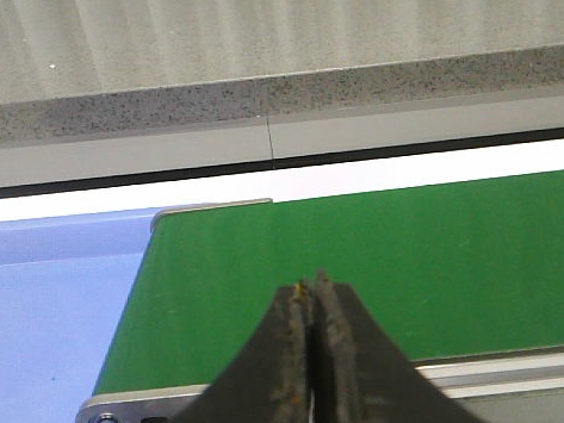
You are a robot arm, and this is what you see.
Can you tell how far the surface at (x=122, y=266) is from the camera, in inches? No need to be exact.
About 18 inches from the camera.

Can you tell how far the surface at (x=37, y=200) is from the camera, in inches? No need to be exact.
About 22 inches from the camera.

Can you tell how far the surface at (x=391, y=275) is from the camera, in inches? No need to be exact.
About 12 inches from the camera.

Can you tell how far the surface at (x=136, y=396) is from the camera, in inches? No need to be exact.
About 10 inches from the camera.

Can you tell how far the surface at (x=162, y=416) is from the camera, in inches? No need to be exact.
About 10 inches from the camera.

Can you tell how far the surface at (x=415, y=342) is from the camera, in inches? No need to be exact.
About 10 inches from the camera.

